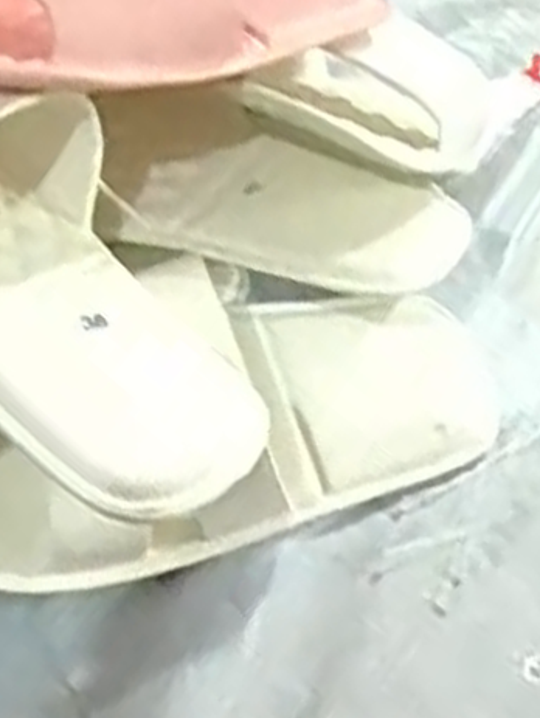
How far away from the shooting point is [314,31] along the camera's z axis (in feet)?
1.67

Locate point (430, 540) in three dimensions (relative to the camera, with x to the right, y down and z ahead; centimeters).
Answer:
(6.8, 7.6, 51.8)

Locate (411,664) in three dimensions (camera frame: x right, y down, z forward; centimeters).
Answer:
(5.5, 11.8, 47.6)

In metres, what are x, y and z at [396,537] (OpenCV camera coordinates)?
(0.054, 0.075, 0.515)

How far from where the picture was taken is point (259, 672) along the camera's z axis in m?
0.46

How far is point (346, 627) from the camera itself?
1.574 feet

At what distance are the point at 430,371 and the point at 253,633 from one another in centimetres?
16.4

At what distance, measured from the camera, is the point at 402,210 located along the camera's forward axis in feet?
1.65

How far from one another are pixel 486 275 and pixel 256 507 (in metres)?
0.23

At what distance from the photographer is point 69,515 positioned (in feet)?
1.42

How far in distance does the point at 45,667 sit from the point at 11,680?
0.043 ft

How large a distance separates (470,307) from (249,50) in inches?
7.97

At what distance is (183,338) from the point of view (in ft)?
1.44

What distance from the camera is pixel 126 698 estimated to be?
44.6 centimetres

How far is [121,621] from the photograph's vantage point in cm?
47.0

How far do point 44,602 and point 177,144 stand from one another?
0.661 feet

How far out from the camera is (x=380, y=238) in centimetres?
48.4
